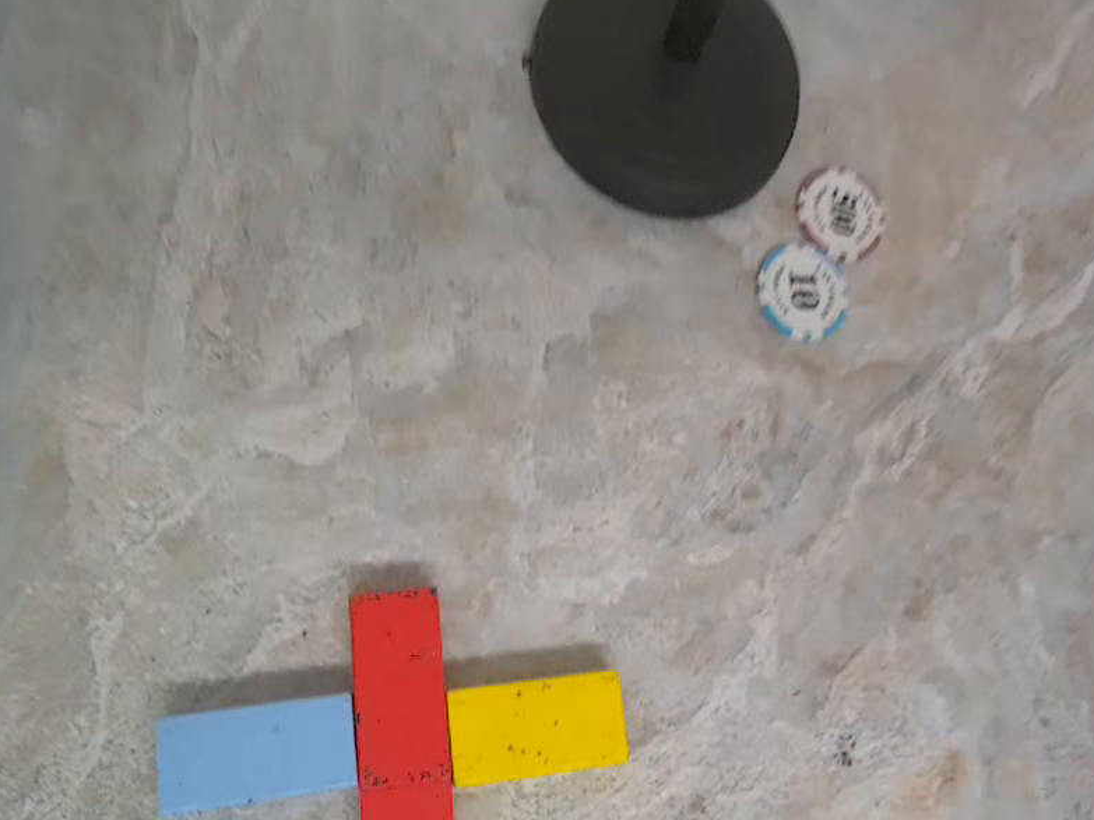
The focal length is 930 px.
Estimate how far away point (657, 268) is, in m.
0.363
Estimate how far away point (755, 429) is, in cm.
35.8
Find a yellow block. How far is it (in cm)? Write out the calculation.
Position in the image: (547, 727)
Edge pixels: (451, 739), (623, 717)
Size in pixels = √((623 − 451)² + (739 − 717)²) = 173 px
Real size ≈ 5.7 cm
Depth = focal length × real size ÷ size in pixels = 930 × 5.7 ÷ 173 = 30.6 cm
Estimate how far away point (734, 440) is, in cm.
35.6
